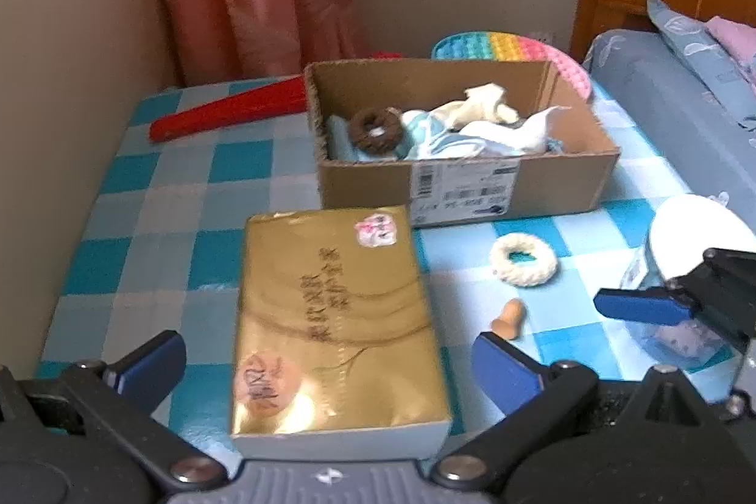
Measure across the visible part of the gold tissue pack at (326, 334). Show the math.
True size ~ 9.2 cm
Opposite edges: (236, 336), (433, 332)
Apparent size = sqrt((433 - 236)**2 + (336 - 332)**2) = 197 px
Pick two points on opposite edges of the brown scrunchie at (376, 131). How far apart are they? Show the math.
True size ~ 4.2 cm
Opposite edges: (348, 131), (403, 131)
Apparent size = 403 - 348 = 55 px
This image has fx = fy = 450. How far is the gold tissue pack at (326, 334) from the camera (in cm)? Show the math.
Distance = focal length * true size / apparent size = 450 * 9.2 / 197 = 21.0 cm
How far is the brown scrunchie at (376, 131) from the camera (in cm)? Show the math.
Distance = focal length * true size / apparent size = 450 * 4.2 / 55 = 34.4 cm
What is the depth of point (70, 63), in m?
0.338
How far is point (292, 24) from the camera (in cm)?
54.2
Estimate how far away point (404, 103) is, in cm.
39.8
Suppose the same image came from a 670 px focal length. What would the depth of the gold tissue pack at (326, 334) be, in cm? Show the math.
Distance = focal length * true size / apparent size = 670 * 9.2 / 197 = 31.3 cm
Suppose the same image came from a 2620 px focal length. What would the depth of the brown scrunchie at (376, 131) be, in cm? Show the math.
Distance = focal length * true size / apparent size = 2620 * 4.2 / 55 = 200.1 cm
